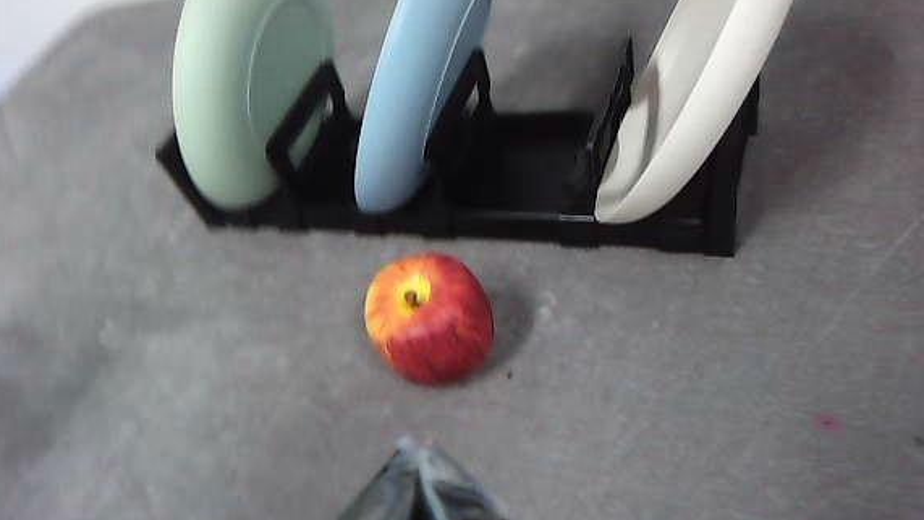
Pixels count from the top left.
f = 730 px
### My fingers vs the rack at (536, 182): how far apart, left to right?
My estimate is 8.2 centimeters to the right.

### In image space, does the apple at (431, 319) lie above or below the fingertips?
In the picture, the apple at (431, 319) is above the fingertips.

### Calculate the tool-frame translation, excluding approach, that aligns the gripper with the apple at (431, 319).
Shift 0.7 centimeters to the right and 6.5 centimeters down.

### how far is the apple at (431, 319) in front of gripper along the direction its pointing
24.6 centimeters from the fingertips.

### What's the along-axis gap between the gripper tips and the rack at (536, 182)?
39.0 centimeters forward.

